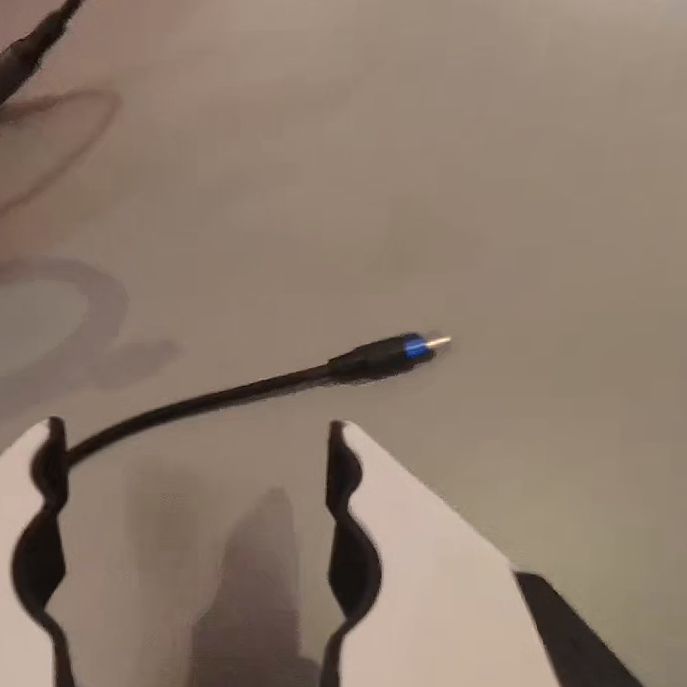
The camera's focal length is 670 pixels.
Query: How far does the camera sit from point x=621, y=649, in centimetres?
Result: 16.9
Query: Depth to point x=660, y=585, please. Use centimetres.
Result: 17.8
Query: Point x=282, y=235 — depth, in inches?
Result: 8.6
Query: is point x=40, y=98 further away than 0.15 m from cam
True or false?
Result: True.
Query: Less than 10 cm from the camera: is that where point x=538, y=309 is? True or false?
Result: False.
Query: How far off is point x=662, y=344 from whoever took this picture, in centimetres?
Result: 21.4
